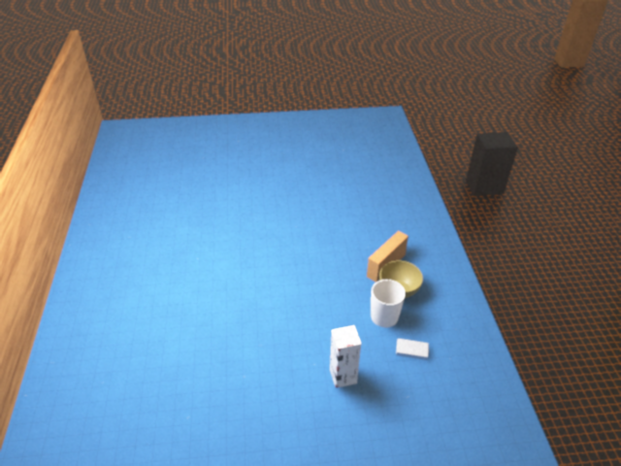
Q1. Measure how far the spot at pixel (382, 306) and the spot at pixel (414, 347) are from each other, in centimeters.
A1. Roughly 10.1 cm.

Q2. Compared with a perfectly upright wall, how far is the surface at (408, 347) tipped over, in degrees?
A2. Roughly 90 deg.

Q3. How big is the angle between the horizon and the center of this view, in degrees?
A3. Roughly 43 deg.

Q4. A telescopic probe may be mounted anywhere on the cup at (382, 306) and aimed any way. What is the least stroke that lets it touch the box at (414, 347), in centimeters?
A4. Roughly 3.7 cm.

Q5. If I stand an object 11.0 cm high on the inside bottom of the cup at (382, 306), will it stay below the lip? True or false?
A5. False.

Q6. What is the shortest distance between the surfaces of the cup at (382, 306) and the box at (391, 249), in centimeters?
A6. Roughly 6.3 cm.

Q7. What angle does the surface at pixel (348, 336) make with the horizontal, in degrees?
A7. Roughly 0 deg.

